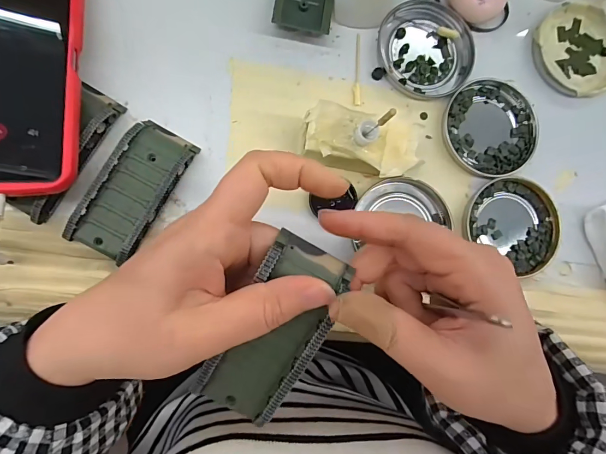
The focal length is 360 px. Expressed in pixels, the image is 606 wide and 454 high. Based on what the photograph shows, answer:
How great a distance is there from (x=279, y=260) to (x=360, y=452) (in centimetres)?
11.8

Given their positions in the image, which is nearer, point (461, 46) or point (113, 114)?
point (113, 114)

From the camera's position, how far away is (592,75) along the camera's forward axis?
31.8cm

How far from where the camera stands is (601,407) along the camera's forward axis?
0.593 ft

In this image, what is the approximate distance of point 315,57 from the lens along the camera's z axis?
0.941ft

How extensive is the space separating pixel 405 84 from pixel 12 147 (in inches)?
10.82

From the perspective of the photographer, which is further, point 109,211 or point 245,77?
point 245,77

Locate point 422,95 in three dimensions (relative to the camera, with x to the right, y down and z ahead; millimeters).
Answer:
(96, -106, 293)

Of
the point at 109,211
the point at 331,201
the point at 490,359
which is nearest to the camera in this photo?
the point at 490,359

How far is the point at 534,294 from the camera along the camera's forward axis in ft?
0.953

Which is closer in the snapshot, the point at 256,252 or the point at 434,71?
the point at 256,252

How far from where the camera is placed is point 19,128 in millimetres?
220

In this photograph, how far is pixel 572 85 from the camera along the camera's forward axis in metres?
0.305

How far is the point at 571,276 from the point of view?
0.978 feet

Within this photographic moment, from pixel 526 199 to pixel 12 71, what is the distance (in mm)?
377

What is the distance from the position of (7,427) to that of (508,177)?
34.6 centimetres

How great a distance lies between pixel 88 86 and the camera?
0.847 feet

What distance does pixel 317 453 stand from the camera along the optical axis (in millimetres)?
196

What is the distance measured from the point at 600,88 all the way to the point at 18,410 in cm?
45.4

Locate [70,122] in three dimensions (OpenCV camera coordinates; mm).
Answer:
(-146, -66, 228)

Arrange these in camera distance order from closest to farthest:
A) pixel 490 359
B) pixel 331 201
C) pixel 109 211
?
1. pixel 490 359
2. pixel 109 211
3. pixel 331 201

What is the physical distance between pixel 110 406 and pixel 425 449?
17.3 cm

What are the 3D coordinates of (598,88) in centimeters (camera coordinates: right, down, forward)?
(25.1, -11.8, 30.9)
